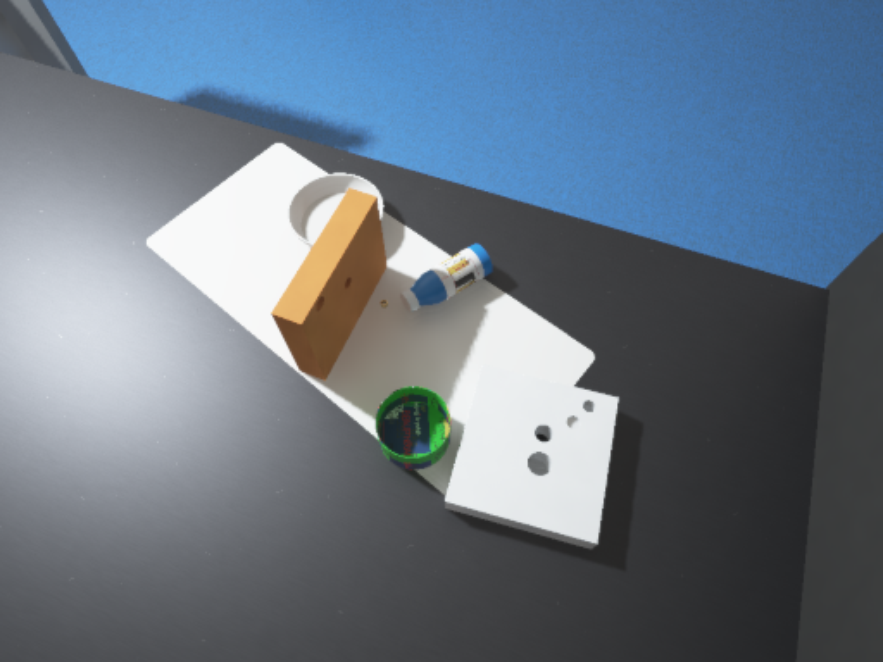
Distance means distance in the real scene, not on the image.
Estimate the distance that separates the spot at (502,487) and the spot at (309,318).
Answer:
11.5 in
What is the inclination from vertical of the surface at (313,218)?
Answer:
89°
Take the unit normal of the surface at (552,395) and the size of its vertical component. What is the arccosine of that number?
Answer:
0°
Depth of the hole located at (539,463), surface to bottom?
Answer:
1.2 in
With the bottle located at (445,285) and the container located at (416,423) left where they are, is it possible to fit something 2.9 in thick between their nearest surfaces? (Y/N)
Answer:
Y
